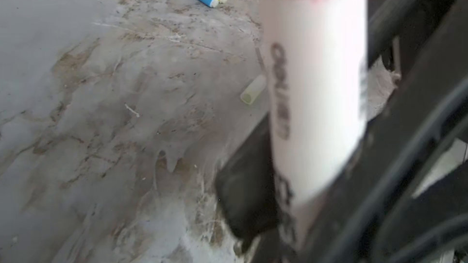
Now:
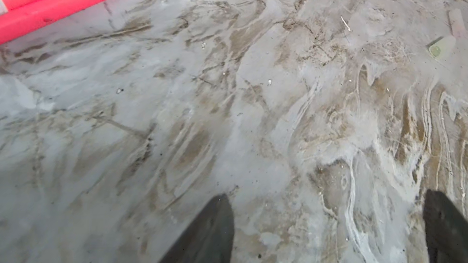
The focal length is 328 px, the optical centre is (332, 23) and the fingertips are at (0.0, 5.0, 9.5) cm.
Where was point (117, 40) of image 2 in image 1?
out of view
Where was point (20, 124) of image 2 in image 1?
out of view
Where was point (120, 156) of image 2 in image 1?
out of view
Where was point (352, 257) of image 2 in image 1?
out of view
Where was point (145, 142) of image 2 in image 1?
out of view
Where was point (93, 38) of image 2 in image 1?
out of view
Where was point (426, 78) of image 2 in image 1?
[241, 130]
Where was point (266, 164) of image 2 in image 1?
out of view
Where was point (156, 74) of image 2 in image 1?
out of view
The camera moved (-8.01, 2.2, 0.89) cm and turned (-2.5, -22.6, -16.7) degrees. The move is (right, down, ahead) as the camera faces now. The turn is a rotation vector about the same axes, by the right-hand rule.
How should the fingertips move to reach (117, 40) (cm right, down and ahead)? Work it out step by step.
Match in image 1: out of view, so can't triangulate
Depth ≈ 23.4 cm
Right of the camera = (x - centre x) × depth / focal length = (117 - 332) × 23.4 / 328 = -15.3 cm
Down from the camera = (y - centre y) × depth / focal length = (40 - 23) × 23.4 / 328 = 1.2 cm
Offset = (right, down, depth) - fingertips = (-15.3, 1.2, 23.4) - (0.0, 5.0, 9.5) = (-15.3, -3.8, 13.9) cm
Would closing now pinch that exact spot? no
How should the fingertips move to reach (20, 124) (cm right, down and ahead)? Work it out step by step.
Match in image 1: out of view, so can't triangulate
Depth ≈ 18.4 cm
Right of the camera ≈ -17.6 cm
Down from the camera ≈ 5.3 cm
Offset = (right, down, depth) - fingertips = (-17.6, 5.3, 18.4) - (0.0, 5.0, 9.5) = (-17.6, 0.3, 8.9) cm
Would closing now pinch that exact spot? no
